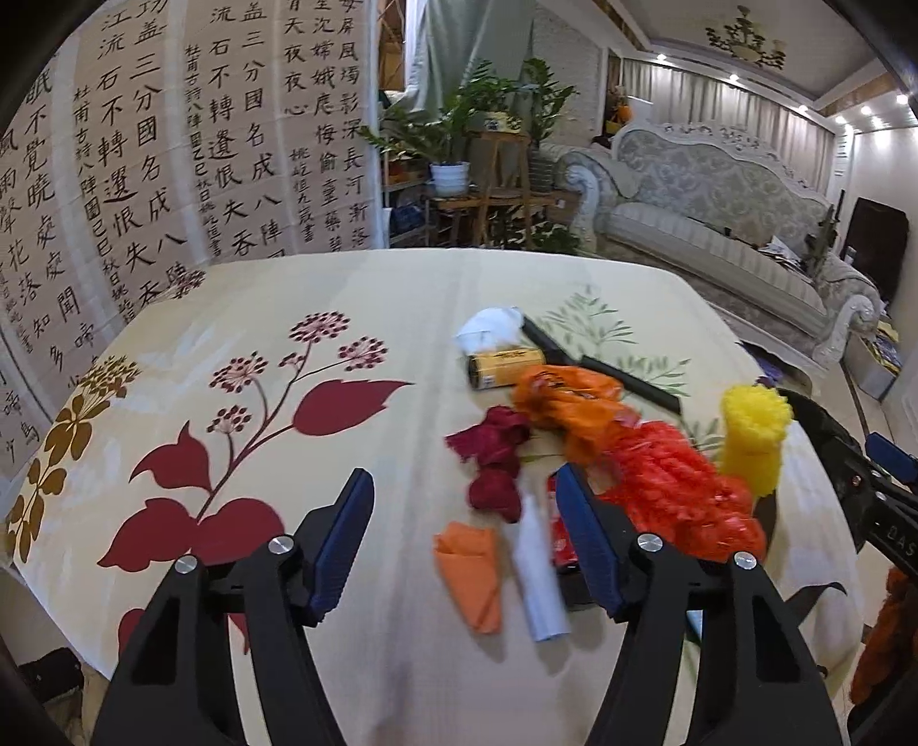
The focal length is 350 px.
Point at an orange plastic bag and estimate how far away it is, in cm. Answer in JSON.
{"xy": [575, 400], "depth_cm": 17.7}
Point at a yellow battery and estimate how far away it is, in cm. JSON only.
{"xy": [495, 369], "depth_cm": 23.1}
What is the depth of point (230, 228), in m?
0.72
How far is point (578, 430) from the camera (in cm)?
16.6
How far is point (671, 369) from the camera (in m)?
0.27
